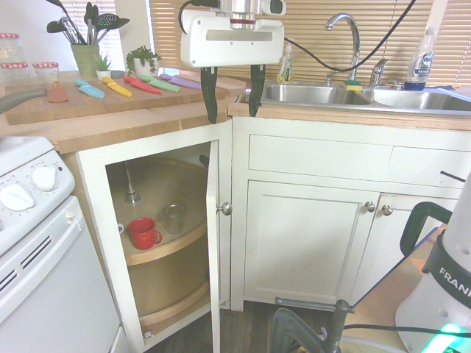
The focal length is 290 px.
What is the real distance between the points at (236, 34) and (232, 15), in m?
0.031
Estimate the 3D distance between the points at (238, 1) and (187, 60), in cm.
11.5
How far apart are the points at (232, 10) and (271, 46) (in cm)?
11.2
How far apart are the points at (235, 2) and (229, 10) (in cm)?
1.3
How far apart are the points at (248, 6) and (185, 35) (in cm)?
10.6
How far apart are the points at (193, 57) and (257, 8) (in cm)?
12.6
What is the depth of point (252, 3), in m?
0.437
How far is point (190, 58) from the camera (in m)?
0.442
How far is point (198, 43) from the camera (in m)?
0.439
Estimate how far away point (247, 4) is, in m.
0.435
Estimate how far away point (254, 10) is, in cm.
44.5
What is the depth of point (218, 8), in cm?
44.4
